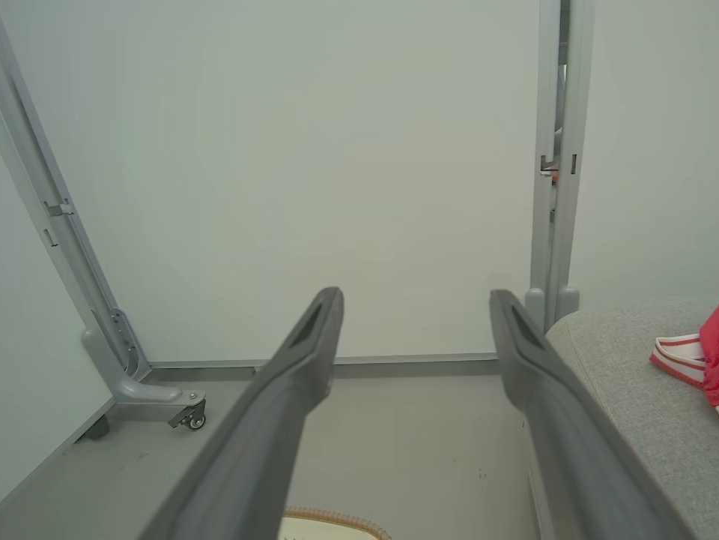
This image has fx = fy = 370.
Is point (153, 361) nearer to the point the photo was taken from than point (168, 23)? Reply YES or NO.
NO

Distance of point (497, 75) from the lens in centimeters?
58.2

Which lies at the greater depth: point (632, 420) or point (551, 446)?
point (632, 420)

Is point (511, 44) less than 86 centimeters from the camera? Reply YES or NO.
YES

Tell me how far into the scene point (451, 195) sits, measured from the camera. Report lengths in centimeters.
67.5

